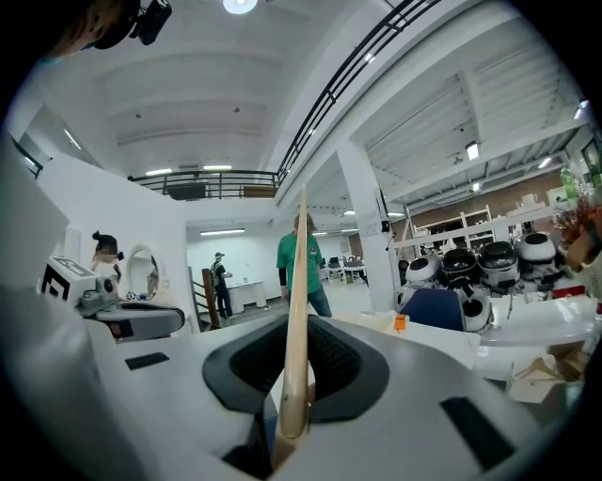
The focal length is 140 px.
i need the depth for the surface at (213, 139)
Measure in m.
3.771
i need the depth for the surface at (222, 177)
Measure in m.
3.378
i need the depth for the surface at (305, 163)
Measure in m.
2.068
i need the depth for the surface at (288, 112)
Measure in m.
2.549
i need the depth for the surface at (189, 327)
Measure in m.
1.125
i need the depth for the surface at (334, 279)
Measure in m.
6.752
